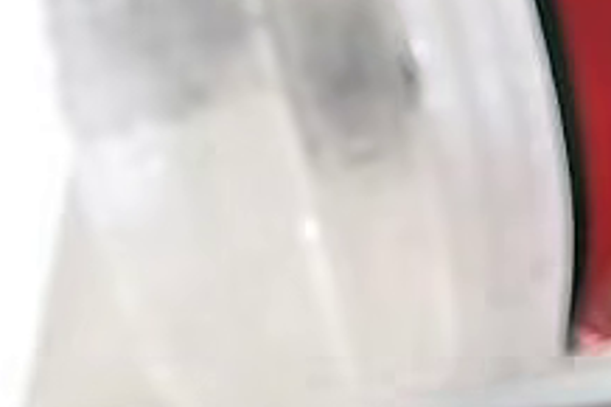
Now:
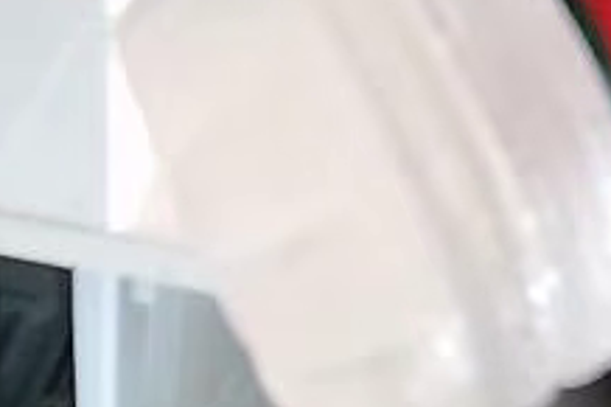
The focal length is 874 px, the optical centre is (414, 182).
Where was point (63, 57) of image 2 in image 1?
out of view
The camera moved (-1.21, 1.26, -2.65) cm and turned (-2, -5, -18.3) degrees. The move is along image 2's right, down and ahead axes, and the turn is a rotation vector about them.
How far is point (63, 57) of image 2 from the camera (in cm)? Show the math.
Match in image 1: out of view, so can't triangulate
Depth: about 24.3 cm
